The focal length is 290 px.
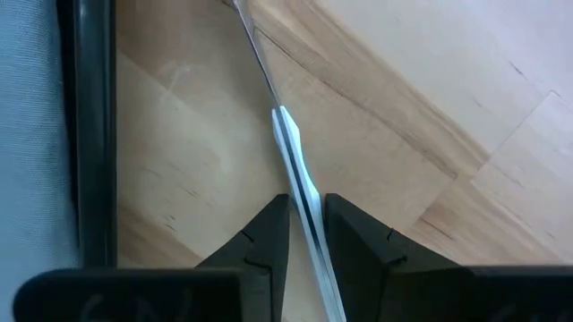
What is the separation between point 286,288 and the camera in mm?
115

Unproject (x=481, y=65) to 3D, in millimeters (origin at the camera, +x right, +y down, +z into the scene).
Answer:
(69, -34, 102)

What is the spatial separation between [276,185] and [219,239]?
0.031 m

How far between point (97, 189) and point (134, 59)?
0.048 metres

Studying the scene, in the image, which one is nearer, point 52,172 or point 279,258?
point 279,258

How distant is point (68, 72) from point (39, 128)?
0.021 meters

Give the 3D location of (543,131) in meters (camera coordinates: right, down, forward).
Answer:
(0.094, -0.011, 0.105)

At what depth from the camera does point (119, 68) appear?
0.343ft

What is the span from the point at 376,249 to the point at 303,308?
0.066m

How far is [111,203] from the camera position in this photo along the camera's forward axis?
3.65 inches

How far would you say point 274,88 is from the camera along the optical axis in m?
0.104

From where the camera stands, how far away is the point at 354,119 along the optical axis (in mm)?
105

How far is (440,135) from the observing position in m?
0.106

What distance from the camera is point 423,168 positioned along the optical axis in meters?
0.108

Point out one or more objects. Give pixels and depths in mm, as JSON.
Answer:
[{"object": "thin silver knife", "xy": [295, 170], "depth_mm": 106}]

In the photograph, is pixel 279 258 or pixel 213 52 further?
pixel 213 52

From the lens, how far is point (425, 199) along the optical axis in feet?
0.358
